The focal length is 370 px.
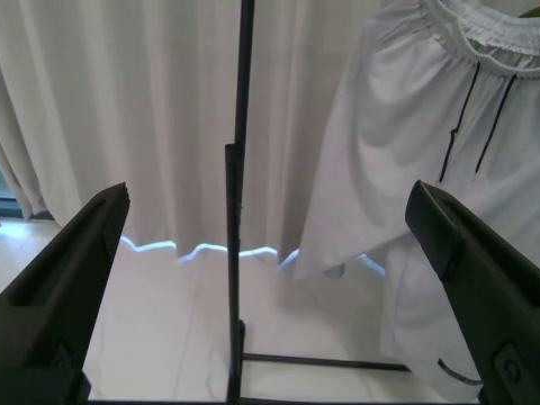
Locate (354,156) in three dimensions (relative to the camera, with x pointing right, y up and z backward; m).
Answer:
(0.183, 0.099, -0.817)

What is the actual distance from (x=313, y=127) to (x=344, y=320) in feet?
2.209

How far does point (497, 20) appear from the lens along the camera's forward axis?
0.575m

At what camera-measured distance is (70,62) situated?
115.2 cm

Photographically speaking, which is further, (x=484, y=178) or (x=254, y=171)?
(x=254, y=171)

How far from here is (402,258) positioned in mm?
816

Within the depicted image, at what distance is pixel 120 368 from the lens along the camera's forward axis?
3.462 ft

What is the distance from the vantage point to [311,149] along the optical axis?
50.56 inches

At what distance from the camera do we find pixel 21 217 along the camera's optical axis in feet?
5.206

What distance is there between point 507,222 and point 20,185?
5.386 ft

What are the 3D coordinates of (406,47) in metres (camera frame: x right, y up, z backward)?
(0.235, 0.268, -0.653)

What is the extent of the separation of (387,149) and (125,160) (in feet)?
3.138

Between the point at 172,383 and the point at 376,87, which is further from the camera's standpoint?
the point at 172,383

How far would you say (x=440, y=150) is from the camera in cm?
66.2

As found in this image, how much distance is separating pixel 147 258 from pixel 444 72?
4.047 ft

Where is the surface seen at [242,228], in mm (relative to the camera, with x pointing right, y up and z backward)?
(-116, -110, -1513)

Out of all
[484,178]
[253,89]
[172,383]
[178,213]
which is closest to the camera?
[484,178]

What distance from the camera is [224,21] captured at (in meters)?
1.118

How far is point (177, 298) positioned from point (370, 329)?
2.245ft

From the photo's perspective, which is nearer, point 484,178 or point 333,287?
point 484,178

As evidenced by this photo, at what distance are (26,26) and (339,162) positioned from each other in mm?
1073

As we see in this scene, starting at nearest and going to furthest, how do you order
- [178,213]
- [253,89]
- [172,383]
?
[172,383] < [253,89] < [178,213]

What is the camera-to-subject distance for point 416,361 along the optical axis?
85.7cm
